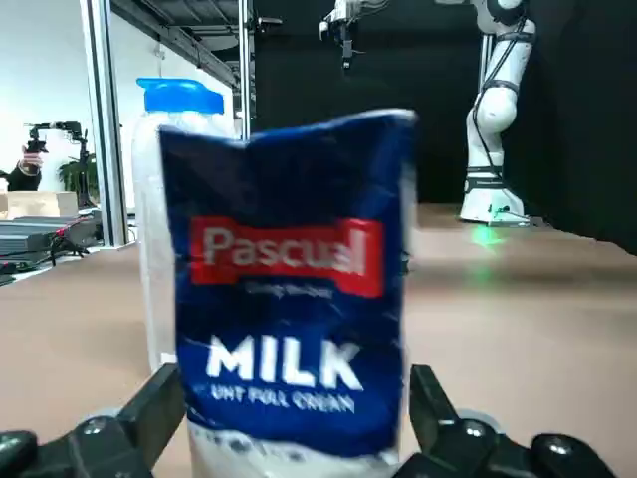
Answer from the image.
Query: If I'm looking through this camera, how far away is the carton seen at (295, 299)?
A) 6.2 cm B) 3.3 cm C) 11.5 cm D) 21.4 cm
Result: C
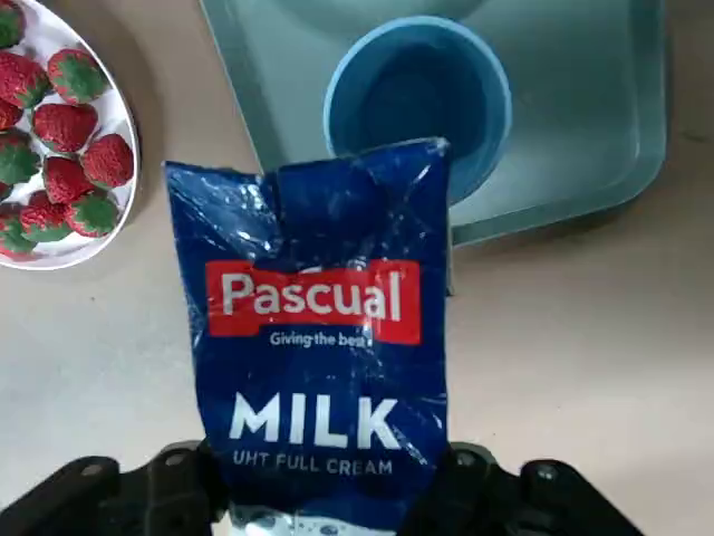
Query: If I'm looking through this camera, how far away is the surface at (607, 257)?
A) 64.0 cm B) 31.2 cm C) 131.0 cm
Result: B
